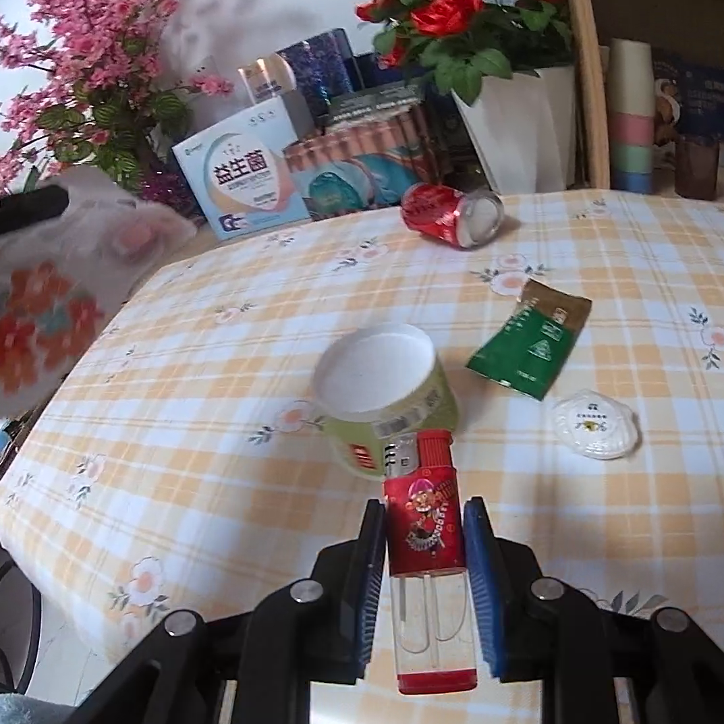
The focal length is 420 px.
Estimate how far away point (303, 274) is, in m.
0.44
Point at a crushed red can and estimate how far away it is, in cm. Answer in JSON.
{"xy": [454, 214], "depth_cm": 35.6}
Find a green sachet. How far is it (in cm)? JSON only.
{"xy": [532, 335], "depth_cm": 27.0}
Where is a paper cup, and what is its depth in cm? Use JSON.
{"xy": [378, 390], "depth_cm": 21.6}
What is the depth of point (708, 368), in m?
0.24
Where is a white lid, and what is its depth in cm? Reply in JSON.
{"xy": [596, 424], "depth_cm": 21.5}
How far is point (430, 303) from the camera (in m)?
0.35
